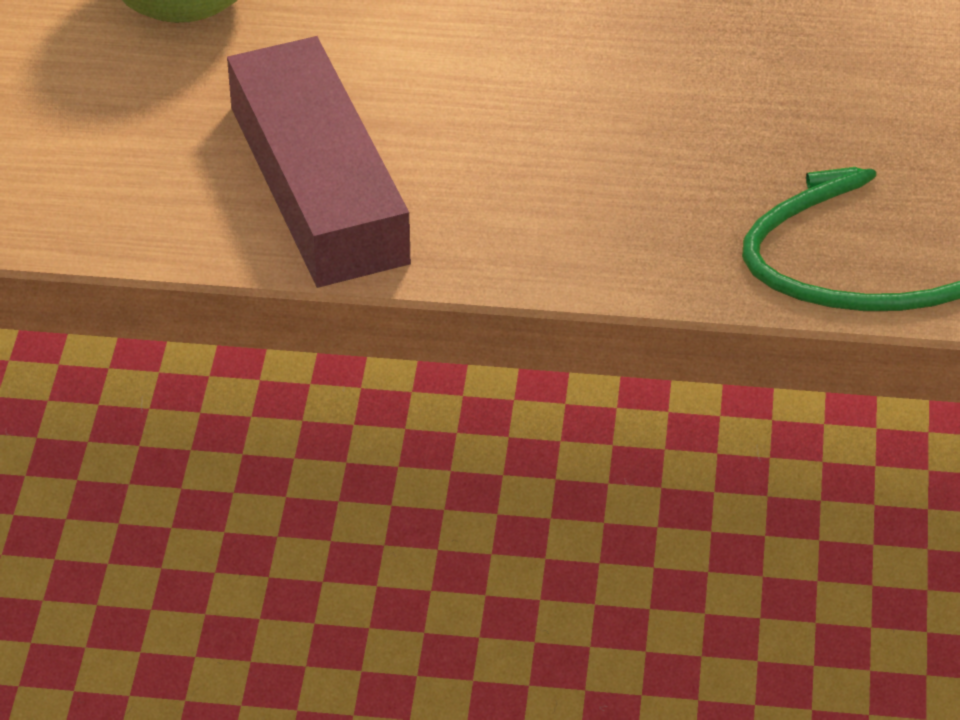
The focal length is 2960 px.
[request] Less than 0.4 metres from the camera: is that where the block located at x=319, y=162 is?
a. No
b. Yes
[reply] a
[request] how far between pixel x=696, y=125 and the block located at x=319, y=162
a. 0.145 metres
b. 1.119 metres
c. 0.566 metres
d. 0.286 metres
[reply] a
[request] What distance is pixel x=942, y=302 from the camera at?
a. 1.010 metres
b. 0.485 metres
c. 2.104 metres
[reply] a
[request] What's the distance from my viewpoint to pixel x=921, y=405?
a. 1.877 metres
b. 3.174 metres
[reply] a
[request] Does pixel x=281, y=136 appear closer to the camera than pixel x=673, y=701 in this picture?
a. No
b. Yes
[reply] b
[request] Tell me if pixel x=696, y=125 is nearer to the camera than 0.8 metres.
a. Yes
b. No
[reply] b
